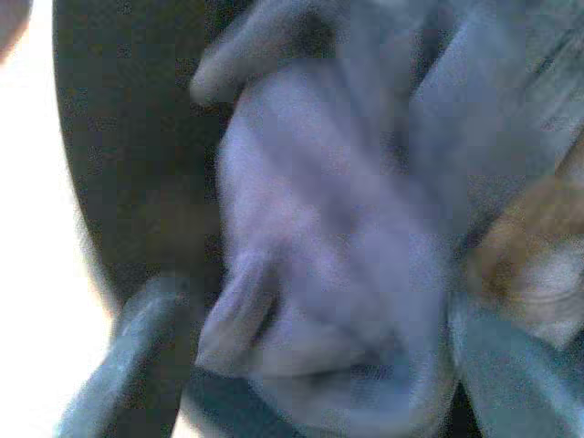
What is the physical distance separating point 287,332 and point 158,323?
0.049 metres

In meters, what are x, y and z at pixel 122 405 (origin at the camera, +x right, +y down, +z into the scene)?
(-0.028, 0.031, 0.061)

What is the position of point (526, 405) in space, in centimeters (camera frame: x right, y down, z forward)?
(4.2, 3.4, 6.7)

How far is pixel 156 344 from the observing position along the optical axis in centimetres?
7.2

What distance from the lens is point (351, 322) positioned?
10.6 cm

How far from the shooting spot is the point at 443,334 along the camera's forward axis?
0.085 metres

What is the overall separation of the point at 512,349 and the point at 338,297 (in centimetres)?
4.7

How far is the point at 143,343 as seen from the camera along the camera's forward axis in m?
0.069

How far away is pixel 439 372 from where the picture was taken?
88mm

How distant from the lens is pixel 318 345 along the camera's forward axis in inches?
4.38

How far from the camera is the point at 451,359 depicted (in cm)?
8.4

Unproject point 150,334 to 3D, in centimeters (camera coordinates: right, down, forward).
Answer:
(-2.8, 2.2, 7.1)

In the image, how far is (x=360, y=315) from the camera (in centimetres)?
10.4

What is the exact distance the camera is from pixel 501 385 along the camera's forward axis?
0.074 metres

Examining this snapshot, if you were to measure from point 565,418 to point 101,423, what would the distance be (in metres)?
0.072
